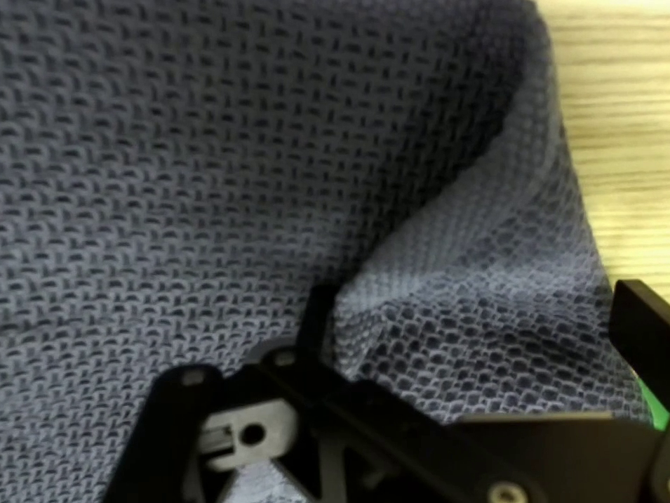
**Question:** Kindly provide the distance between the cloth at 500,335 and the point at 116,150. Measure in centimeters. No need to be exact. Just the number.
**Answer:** 12

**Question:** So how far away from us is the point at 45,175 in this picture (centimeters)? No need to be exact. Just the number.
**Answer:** 13

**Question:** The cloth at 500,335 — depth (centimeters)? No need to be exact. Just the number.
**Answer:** 16

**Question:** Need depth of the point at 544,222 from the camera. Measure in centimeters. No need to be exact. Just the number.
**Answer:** 13

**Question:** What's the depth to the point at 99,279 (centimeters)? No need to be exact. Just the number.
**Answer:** 15

